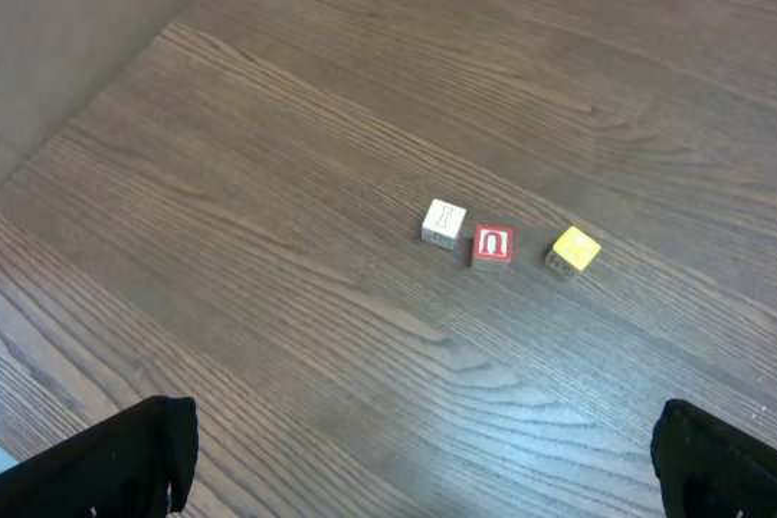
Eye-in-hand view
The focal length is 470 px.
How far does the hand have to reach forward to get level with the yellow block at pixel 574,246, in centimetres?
28.1 centimeters
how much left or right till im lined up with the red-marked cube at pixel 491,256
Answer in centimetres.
right: 6.8 centimeters
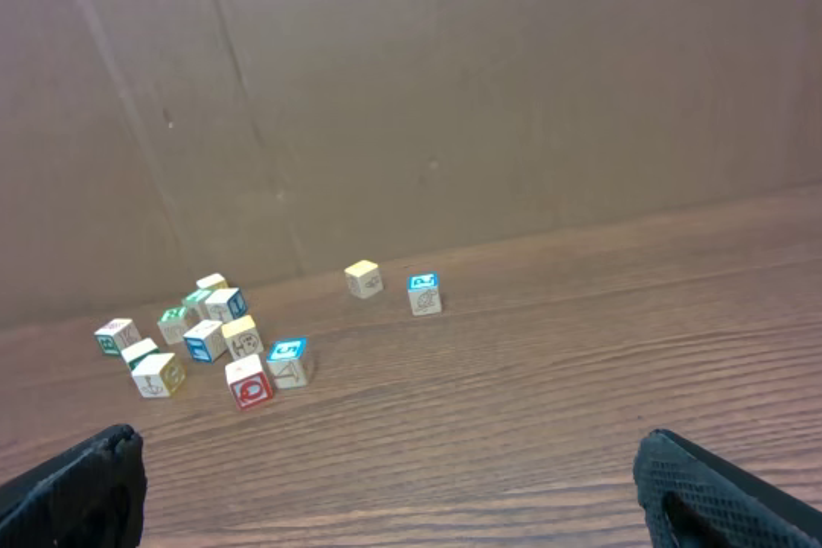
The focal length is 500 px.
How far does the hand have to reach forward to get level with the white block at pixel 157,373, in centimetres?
29.7 centimeters
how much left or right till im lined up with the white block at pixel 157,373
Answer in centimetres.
left: 22.6 centimeters
